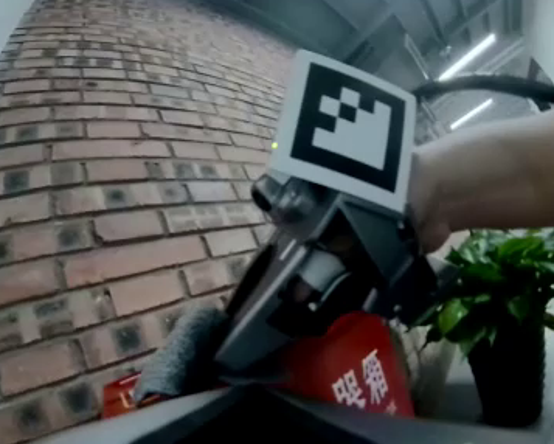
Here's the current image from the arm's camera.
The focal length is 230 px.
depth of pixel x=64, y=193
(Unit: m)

0.298 meters.

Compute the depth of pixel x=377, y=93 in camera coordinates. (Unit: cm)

10.9 centimeters.

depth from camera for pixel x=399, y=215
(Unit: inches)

4.2 inches.

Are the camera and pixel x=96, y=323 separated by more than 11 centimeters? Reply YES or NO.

YES.

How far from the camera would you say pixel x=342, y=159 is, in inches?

4.0 inches.

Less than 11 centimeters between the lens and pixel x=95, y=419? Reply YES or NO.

NO.

